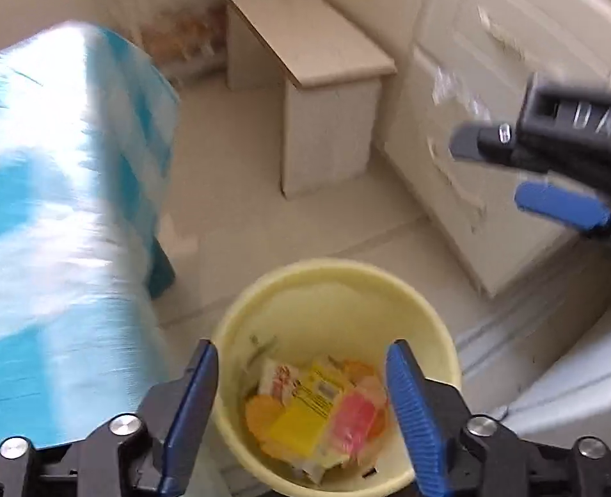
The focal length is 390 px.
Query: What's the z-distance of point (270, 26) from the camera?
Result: That's 0.577 metres.
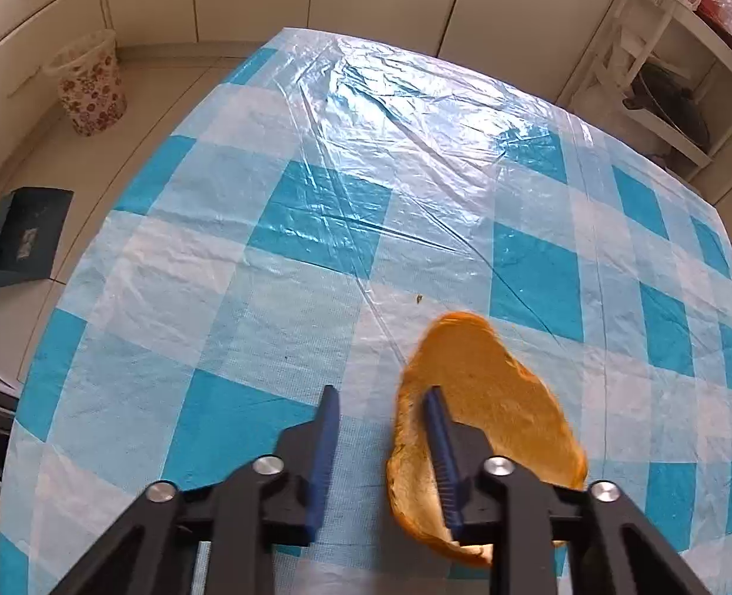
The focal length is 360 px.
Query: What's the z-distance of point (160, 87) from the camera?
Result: That's 0.830 metres.
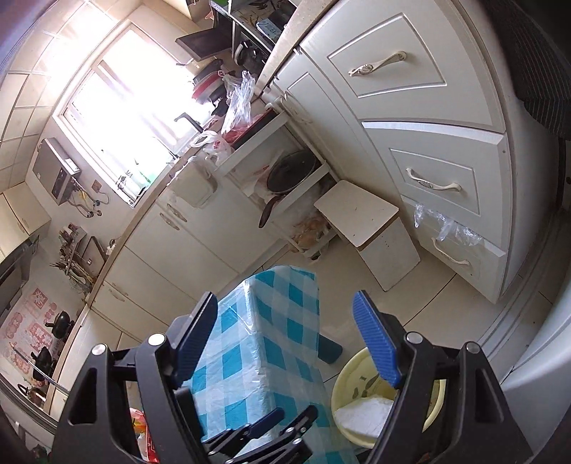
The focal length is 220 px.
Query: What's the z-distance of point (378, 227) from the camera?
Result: That's 0.573 metres.
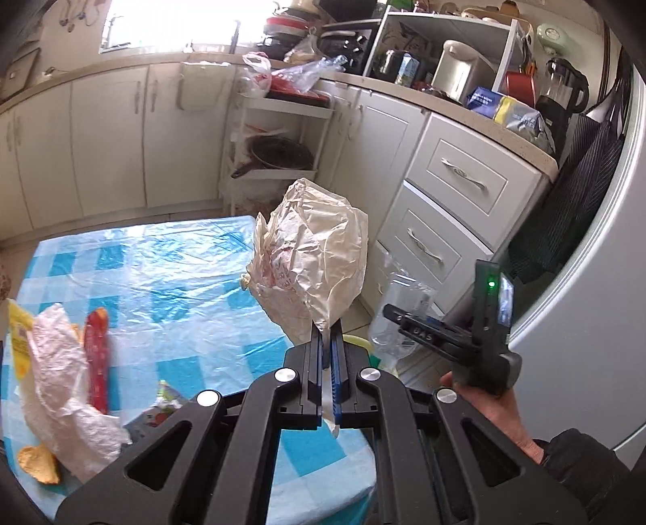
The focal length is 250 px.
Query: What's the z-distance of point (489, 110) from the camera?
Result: That's 0.429 metres.
